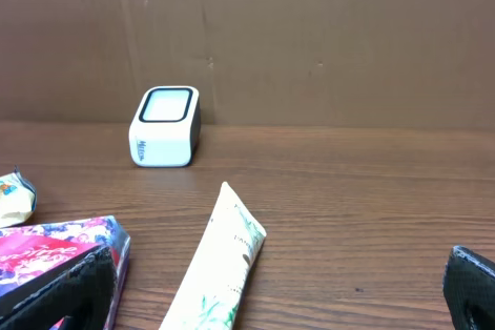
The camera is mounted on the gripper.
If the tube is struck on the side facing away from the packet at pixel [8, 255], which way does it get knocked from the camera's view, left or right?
Left.
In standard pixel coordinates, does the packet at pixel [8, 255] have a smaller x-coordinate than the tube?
Yes.
